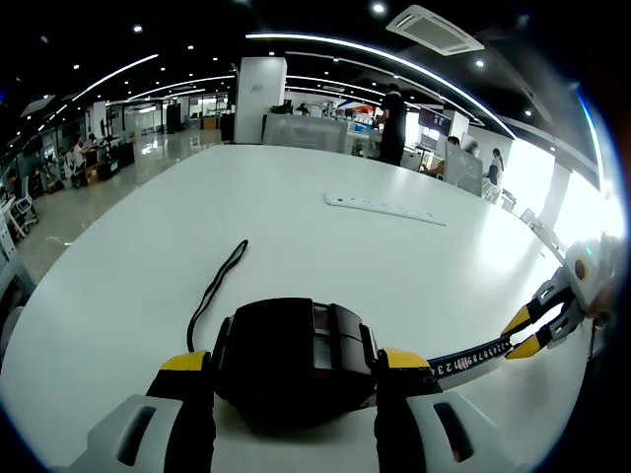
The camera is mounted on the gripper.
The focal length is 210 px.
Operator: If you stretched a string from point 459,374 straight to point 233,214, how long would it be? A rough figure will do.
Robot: Approximately 36 centimetres.
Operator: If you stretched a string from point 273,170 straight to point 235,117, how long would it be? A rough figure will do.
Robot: Approximately 552 centimetres.
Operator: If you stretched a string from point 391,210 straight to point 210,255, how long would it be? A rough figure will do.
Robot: Approximately 35 centimetres.
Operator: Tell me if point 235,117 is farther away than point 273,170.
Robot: Yes.
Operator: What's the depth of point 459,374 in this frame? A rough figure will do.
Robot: Approximately 13 centimetres.
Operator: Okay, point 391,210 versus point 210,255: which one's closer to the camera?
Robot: Point 210,255.
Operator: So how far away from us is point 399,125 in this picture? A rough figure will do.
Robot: Approximately 216 centimetres.
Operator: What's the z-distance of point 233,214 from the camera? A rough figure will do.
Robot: Approximately 31 centimetres.
